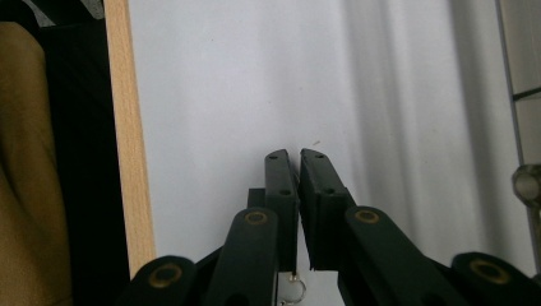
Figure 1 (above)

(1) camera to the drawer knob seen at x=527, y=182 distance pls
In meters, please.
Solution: 0.062
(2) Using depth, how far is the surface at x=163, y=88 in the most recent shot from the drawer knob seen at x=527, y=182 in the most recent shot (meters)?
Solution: 0.118
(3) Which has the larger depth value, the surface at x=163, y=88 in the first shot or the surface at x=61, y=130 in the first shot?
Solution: surface at x=61, y=130 in the first shot
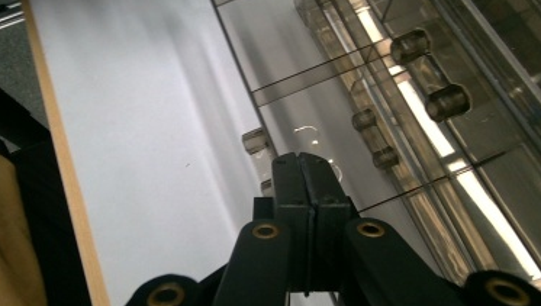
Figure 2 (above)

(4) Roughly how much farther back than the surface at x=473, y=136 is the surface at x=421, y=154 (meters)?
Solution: 0.036
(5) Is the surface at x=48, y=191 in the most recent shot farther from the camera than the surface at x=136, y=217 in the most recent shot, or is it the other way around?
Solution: surface at x=48, y=191 in the most recent shot
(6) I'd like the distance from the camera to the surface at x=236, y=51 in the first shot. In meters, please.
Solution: 0.113
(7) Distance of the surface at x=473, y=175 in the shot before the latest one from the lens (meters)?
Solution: 0.110
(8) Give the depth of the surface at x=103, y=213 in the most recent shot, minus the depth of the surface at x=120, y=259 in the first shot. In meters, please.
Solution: 0.038
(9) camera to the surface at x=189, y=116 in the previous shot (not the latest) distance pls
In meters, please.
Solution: 0.112
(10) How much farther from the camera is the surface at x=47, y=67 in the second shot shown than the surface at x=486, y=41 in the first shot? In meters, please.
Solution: 0.116
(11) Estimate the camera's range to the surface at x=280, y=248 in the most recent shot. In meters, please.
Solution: 0.065
